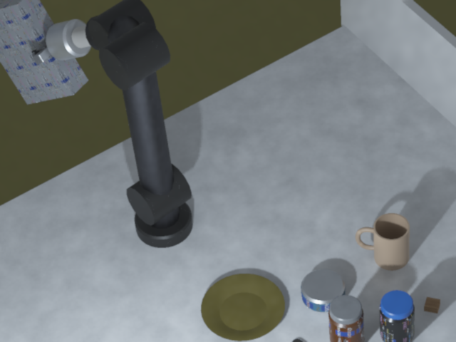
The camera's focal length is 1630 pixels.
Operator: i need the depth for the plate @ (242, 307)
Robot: 3.16 m
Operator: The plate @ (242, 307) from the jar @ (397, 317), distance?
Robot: 0.32 m
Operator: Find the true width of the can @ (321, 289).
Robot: 0.09 m
